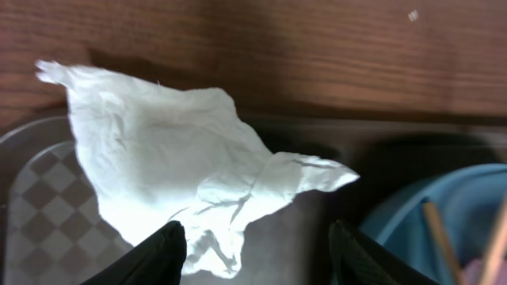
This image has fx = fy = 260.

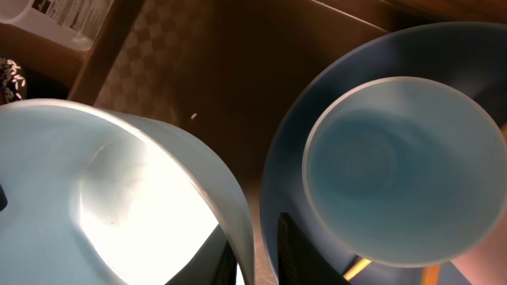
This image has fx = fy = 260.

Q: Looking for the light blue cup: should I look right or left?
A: right
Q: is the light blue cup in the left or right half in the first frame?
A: right
